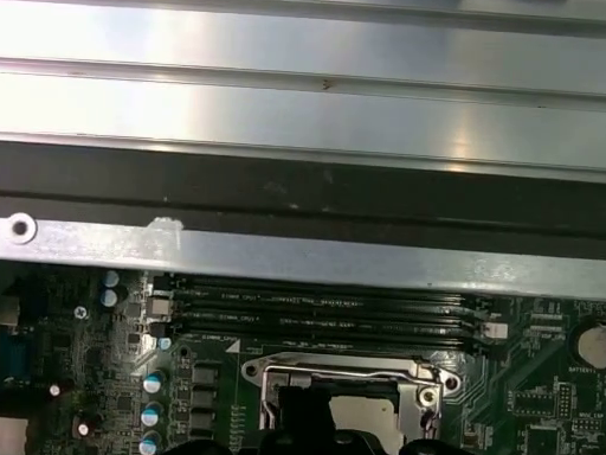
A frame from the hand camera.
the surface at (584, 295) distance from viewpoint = 7.6 cm
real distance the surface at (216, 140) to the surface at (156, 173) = 18.2 cm
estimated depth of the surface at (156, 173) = 7.1 cm
